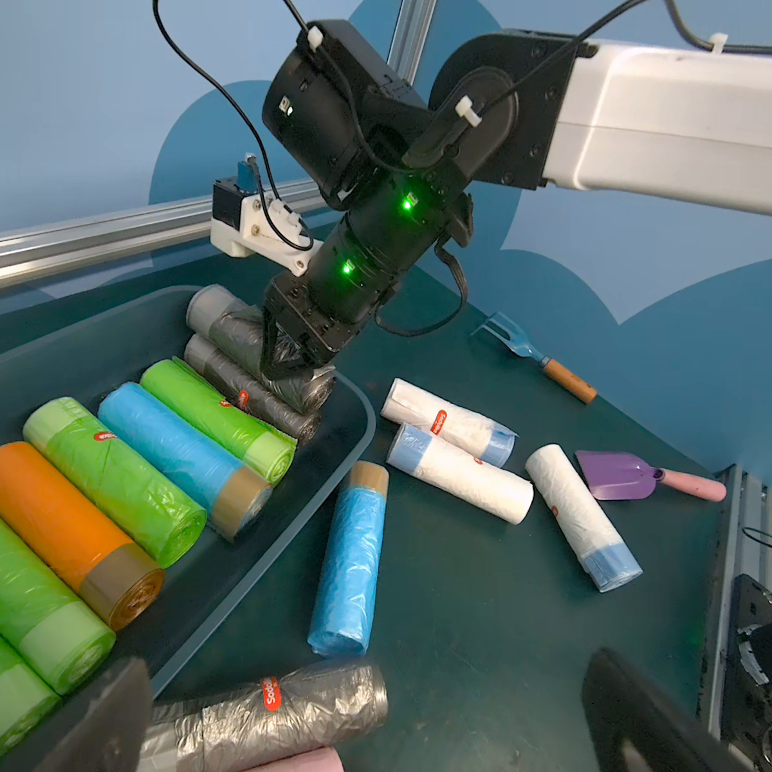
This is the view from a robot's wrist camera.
Operator: To make the blue roll at (343, 615)'s bounding box enclose the boxed green roll at (150, 507) as well, do you extend it on the left or right side?
Robot: left
Operator: In the camera's image, would moving the blue roll at (343, 615) straight to the right head it toward the boxed green roll at (150, 507)?
Robot: no
